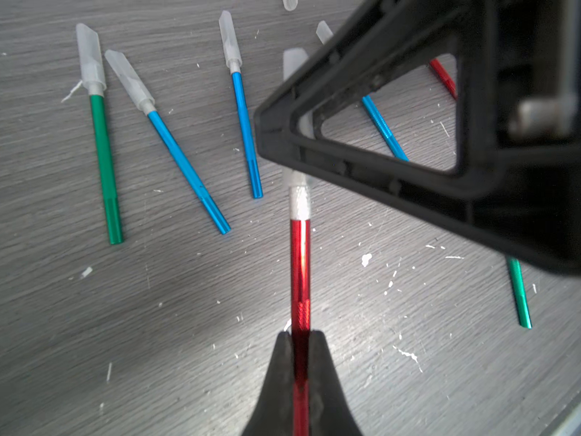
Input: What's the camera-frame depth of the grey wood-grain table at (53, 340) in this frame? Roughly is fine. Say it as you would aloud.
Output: one hundred forty-four millimetres
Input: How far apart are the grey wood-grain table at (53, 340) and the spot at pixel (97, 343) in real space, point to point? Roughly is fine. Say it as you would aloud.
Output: twenty-two millimetres
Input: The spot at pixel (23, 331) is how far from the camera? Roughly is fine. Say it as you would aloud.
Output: one hundred forty-two millimetres
